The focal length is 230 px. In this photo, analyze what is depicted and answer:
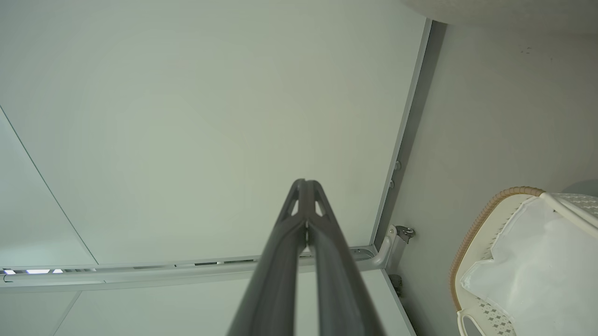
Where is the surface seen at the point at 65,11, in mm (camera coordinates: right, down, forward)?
(-554, -371, 505)

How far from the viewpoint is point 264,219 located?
891 millimetres

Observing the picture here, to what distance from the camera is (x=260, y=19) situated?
571mm

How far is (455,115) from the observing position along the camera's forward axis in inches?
24.09

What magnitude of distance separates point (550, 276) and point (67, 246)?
1.336m

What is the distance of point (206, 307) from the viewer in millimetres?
753

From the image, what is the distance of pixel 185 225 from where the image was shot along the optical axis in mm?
865

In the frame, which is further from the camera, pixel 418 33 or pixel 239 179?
pixel 239 179

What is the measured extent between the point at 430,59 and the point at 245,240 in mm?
914

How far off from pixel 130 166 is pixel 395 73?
85.9 centimetres

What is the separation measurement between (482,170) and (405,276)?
1.786 ft

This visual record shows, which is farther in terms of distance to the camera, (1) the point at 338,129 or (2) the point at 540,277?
(1) the point at 338,129

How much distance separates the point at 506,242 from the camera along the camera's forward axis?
1.292ft

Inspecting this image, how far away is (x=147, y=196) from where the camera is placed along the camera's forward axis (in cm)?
78.2

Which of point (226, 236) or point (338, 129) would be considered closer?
point (338, 129)

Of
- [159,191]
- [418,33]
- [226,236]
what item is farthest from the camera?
[226,236]

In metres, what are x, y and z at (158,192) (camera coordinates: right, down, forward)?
(-0.476, 0.085, 0.776)

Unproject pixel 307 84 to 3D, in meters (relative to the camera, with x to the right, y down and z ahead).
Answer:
(0.026, -0.237, 0.659)

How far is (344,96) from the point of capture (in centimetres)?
68.4

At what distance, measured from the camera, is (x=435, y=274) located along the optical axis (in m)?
0.714

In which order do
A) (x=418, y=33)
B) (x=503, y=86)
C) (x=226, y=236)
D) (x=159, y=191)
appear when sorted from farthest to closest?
(x=226, y=236), (x=159, y=191), (x=418, y=33), (x=503, y=86)

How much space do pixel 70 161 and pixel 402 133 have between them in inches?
41.51

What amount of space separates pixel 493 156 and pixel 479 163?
41 mm
